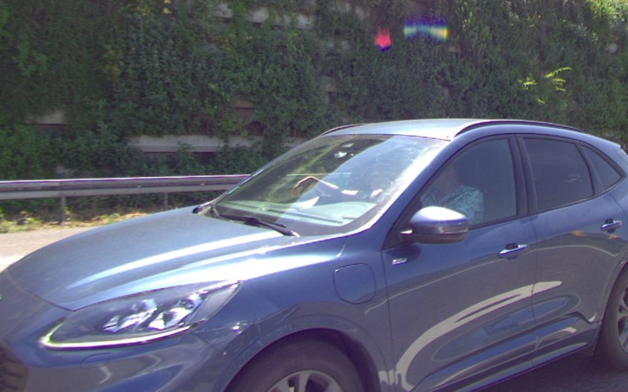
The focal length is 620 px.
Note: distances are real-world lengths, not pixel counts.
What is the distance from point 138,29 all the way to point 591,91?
20994 mm

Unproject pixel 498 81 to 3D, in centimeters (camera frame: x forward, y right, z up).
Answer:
(2341, 718, 428)

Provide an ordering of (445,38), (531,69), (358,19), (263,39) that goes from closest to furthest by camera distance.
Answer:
(263,39) → (358,19) → (445,38) → (531,69)

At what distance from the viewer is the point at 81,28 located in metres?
15.5

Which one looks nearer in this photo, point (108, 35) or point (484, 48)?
point (108, 35)

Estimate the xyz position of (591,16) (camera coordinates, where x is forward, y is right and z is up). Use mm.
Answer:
(28523, 13495, 8338)

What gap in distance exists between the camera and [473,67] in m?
22.7

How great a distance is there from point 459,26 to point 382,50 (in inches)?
165

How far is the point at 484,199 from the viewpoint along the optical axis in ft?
13.0

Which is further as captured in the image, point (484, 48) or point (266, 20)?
point (484, 48)

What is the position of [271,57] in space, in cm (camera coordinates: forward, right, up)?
(1786, -117, 381)

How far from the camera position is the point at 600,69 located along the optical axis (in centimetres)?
2834

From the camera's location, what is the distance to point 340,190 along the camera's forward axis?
14.6ft

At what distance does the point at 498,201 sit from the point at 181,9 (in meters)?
14.5

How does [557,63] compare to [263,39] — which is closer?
[263,39]

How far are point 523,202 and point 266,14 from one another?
15976 millimetres

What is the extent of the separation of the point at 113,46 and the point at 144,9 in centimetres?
138

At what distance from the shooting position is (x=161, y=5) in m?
16.6

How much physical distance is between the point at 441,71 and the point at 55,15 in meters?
12.9

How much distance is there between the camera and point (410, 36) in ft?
70.6

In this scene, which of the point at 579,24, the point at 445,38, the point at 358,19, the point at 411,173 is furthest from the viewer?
the point at 579,24

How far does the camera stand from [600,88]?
2760cm

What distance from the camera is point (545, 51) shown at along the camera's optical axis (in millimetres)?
26148
